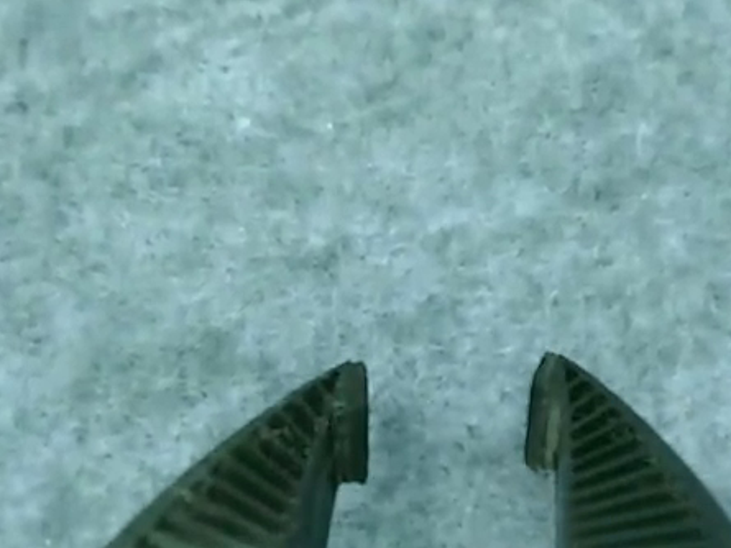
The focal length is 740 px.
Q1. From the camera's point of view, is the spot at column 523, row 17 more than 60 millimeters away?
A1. Yes.

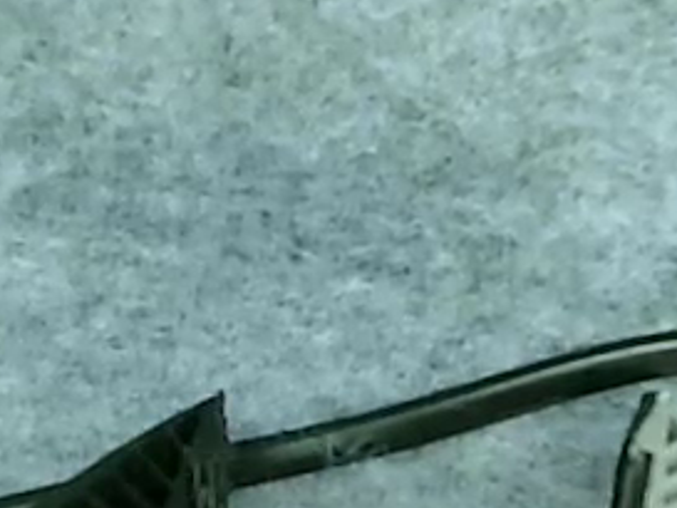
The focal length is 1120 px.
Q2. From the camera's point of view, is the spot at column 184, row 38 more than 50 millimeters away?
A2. Yes.

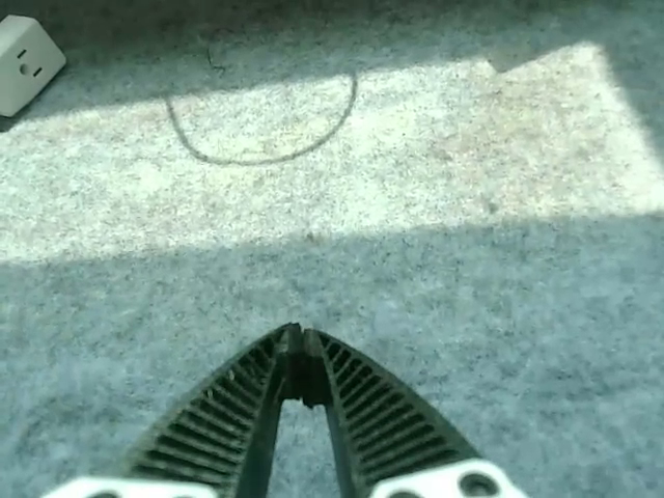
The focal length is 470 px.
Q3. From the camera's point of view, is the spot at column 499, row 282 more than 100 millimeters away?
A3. Yes.

